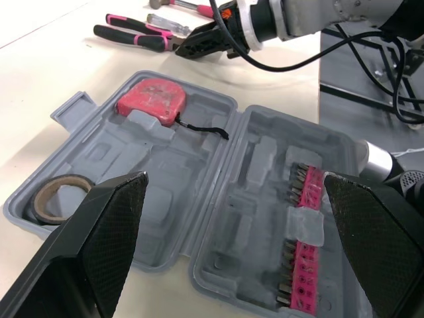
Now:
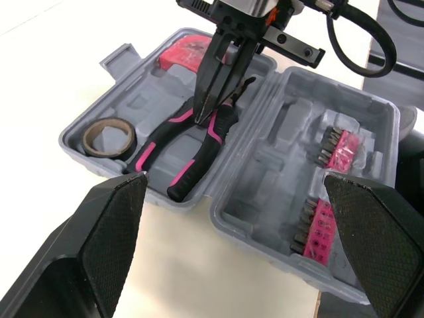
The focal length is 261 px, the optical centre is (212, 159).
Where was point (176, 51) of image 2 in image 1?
[134, 96]
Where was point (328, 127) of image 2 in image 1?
[293, 164]
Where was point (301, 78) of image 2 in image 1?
[262, 116]
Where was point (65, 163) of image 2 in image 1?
[13, 234]
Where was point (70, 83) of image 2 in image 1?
[15, 137]
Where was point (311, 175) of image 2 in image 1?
[285, 216]
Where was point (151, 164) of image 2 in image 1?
hidden
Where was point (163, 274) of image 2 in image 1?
out of view
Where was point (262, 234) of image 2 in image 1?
[245, 288]
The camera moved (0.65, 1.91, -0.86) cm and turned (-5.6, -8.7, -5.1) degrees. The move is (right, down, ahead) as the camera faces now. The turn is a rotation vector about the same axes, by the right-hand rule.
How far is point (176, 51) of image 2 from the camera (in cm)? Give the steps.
Match in image 1: (134, 96)
Lens distortion: small
Corrected for the turn = (134, 96) rotated by (5.6, 8.7, 5.1) degrees = (181, 66)
Disparity in y = 66 - 51 = 15 px
Pixels from centre = 66 - 159 = -93 px
Depth = (focal length * move down - pixels from centre * move ahead) / disparity = (261 * 1.91 - (-93) * (-0.86)) / 15 = (498.51 - 79.98) / 15 = 418.53 / 15 = 27.9 cm
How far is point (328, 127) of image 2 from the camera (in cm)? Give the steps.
Match in image 1: (293, 164)
Lens distortion: small
Corrected for the turn = (293, 164) rotated by (5.6, 8.7, 5.1) degrees = (339, 147)
Disparity in y = 147 - 127 = 20 px
Pixels from centre = 147 - 159 = -12 px
Depth = (focal length * move down - pixels from centre * move ahead) / disparity = (261 * 1.91 - (-12) * (-0.86)) / 20 = (498.51 - 10.32) / 20 = 488.19 / 20 = 24.4 cm
